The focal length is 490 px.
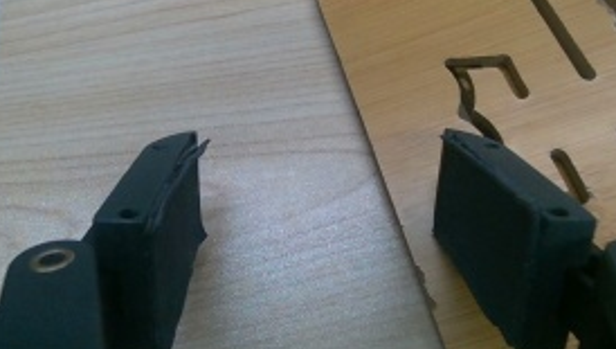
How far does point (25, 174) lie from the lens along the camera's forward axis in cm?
11.8

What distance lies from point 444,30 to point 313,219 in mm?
61

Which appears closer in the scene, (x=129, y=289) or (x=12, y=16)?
(x=129, y=289)

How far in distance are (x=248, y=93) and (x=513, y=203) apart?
78mm

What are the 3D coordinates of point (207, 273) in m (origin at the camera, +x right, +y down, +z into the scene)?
(-0.023, 0.022, 0.112)

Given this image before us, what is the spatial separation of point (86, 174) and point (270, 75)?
0.055 meters

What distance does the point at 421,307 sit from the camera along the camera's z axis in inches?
4.36

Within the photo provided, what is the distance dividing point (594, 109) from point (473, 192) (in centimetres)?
5.2

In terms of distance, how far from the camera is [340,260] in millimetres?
114

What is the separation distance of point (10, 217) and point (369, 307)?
88mm

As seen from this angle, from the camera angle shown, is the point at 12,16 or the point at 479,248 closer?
the point at 479,248

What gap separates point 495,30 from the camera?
117 mm

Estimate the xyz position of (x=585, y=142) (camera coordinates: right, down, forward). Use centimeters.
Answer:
(6.1, -0.7, 11.2)

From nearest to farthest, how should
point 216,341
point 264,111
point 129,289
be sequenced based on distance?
1. point 129,289
2. point 216,341
3. point 264,111

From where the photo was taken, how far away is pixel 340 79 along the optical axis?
0.134 m

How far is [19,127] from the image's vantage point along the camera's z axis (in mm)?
123

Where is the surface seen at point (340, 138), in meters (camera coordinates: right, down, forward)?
(0.008, -0.009, 0.127)

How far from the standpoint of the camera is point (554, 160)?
0.357 feet

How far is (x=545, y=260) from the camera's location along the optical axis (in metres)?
0.071

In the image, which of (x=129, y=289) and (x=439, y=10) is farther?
(x=439, y=10)

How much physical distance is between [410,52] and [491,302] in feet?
0.231

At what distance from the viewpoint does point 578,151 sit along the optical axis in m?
0.111

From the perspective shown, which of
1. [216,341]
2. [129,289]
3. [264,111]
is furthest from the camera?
[264,111]
